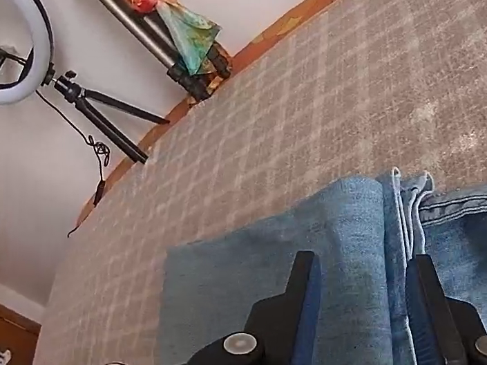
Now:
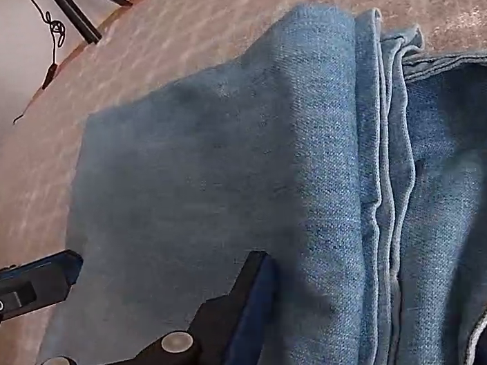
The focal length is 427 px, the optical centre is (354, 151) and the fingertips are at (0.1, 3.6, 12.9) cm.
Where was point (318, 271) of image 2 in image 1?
[360, 363]
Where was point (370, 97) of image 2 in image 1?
[397, 242]
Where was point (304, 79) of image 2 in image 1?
[347, 234]
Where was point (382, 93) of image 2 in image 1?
[405, 238]
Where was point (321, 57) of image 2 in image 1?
[358, 218]
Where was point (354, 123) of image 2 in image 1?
[383, 264]
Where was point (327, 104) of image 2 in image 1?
[364, 251]
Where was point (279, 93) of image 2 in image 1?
[329, 243]
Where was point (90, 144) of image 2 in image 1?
[172, 272]
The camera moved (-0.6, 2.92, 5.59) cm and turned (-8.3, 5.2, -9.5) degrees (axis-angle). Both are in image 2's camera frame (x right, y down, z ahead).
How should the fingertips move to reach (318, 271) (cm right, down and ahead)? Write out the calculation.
Match in image 1: (360, 363)
Lens distortion: too large to triangulate
Depth ≈ 9.6 cm
Right of the camera = (x − centre x) × depth / focal length = (318 − 354) × 9.6 / 427 = -0.8 cm
Down from the camera = (y − centre y) × depth / focal length = (271 − 151) × 9.6 / 427 = 2.7 cm
From the fingertips = (right, down, depth) − fingertips = (-0.8, 2.7, 9.6) − (0.1, 3.6, 12.9) = (-0.9, -0.9, -3.3) cm
If I closed now, would that point be between the fingertips? maybe
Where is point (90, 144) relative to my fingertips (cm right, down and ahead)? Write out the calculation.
Match in image 1: (172, 272)
Lens distortion: too large to triangulate
Depth ≈ 21.7 cm
Right of the camera ≈ -15.6 cm
Down from the camera ≈ -0.4 cm
From the fingertips = (right, down, depth) − fingertips = (-15.6, -0.4, 21.7) − (0.1, 3.6, 12.9) = (-15.7, -4.0, 8.8) cm
If I closed now, would that point be between the fingertips? no
